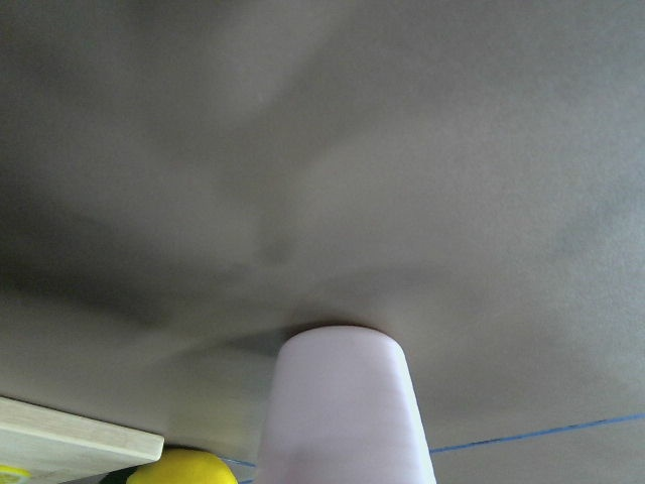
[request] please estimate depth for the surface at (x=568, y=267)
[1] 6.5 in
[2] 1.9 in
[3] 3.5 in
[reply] 1
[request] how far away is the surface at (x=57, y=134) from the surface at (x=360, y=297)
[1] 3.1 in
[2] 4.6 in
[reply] 2
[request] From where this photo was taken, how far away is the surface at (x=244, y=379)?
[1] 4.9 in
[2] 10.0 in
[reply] 2
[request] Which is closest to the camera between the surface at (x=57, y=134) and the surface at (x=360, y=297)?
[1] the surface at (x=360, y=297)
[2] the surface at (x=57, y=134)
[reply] 2
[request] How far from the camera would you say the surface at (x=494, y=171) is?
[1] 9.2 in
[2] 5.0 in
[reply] 2
